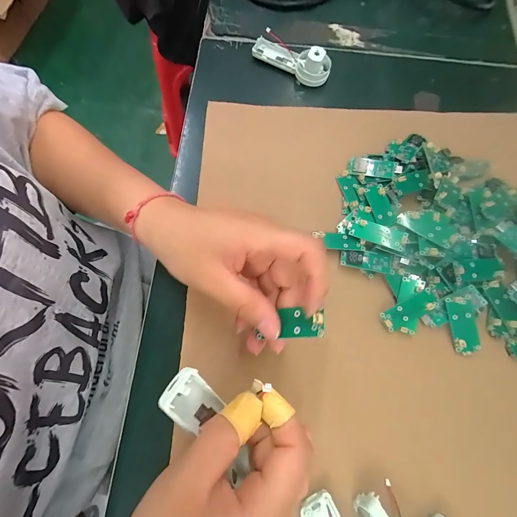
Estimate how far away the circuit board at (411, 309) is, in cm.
24.4
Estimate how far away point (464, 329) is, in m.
0.238
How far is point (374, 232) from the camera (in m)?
0.256
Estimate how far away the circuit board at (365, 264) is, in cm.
25.7
